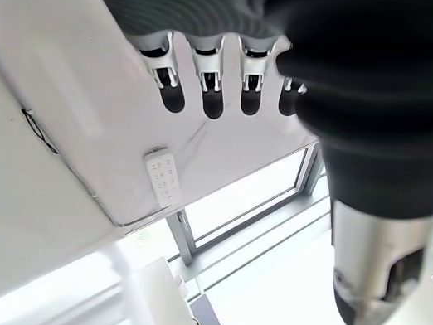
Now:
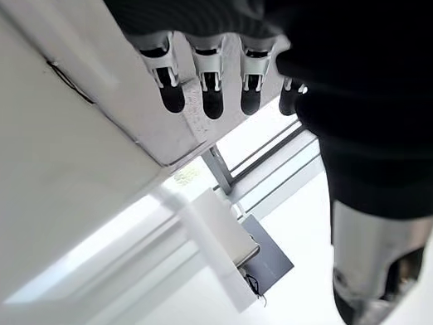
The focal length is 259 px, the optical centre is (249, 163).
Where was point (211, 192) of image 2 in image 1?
[163, 263]
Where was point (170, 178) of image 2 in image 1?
[122, 240]
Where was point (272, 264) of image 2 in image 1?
out of view
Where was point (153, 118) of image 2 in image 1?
[118, 177]
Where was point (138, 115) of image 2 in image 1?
[102, 171]
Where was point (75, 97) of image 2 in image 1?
[40, 145]
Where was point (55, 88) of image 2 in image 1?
[22, 133]
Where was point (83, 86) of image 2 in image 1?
[52, 136]
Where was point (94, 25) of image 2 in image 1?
[80, 87]
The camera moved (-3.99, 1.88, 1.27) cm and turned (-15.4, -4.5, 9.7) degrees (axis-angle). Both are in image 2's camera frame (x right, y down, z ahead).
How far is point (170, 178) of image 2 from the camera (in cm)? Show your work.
Same point in image 1: (122, 240)
Lens distortion: small
With the camera's turn undone = (122, 240) rotated by (15.4, 4.5, -9.7) degrees = (160, 184)
Parallax in x = 160 − 170 = -10 px
Pixels from centre = 160 − 249 = -89 px
Depth = (focal length × move right − pixels from centre × move ahead) ÷ parallax = (259 × (-3.99) − (-89) × 1.27) ÷ (-10) = (-1033.41 − (-113.03)) ÷ (-10) = -920.38 ÷ (-10) = 92.0 cm
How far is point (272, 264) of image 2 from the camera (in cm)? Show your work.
Same point in image 1: out of view, so can't triangulate
Estimated depth ≈ 129.4 cm
